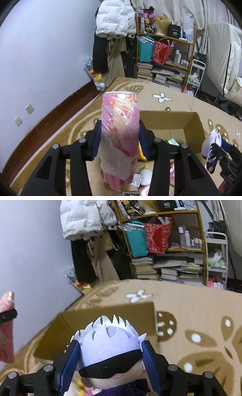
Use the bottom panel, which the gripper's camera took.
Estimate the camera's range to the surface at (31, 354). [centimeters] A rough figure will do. 37 cm
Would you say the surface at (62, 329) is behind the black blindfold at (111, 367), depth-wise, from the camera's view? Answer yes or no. Yes
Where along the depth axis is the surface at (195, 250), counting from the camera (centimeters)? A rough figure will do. 88 cm
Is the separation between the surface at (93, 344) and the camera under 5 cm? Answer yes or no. No
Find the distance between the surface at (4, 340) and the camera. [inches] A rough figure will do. 6 in
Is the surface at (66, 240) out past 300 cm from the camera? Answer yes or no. No
